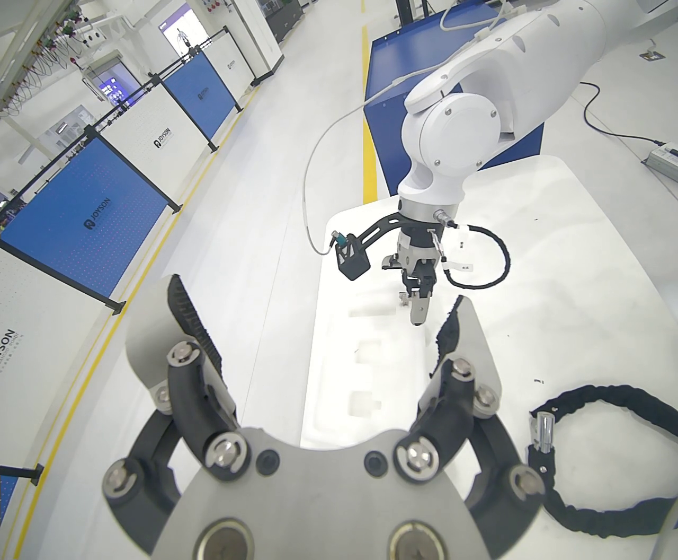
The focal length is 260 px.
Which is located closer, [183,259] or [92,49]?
[183,259]

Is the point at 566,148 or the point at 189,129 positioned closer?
the point at 566,148

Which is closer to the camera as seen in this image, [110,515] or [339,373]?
[339,373]

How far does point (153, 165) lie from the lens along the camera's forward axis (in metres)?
3.10

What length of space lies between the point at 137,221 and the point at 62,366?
63.12 inches

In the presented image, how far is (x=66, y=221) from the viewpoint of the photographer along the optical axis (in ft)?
7.07

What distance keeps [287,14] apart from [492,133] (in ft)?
26.04

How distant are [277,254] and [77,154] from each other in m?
2.40

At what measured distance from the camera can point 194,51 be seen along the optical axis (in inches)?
155.80

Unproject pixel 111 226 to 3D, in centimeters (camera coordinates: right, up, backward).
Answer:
(-219.6, 60.5, -251.3)

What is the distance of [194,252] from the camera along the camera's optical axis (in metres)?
2.40

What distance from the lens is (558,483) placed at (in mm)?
287

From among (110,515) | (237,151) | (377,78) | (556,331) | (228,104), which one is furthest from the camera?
(228,104)

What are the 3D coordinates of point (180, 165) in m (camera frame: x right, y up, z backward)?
(-2.022, 1.669, -3.469)

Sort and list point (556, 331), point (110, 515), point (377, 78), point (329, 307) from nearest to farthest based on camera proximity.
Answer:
point (556, 331), point (329, 307), point (377, 78), point (110, 515)

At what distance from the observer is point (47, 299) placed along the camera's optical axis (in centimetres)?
200.6

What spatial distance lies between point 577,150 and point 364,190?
1208 millimetres

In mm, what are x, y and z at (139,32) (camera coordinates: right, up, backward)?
(-3295, 4489, -4031)

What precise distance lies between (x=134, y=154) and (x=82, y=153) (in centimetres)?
62.0

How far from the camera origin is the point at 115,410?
1649 mm

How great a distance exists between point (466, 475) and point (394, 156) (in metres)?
0.73

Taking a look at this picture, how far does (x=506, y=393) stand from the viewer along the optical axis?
369 millimetres

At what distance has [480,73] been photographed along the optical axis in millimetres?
245
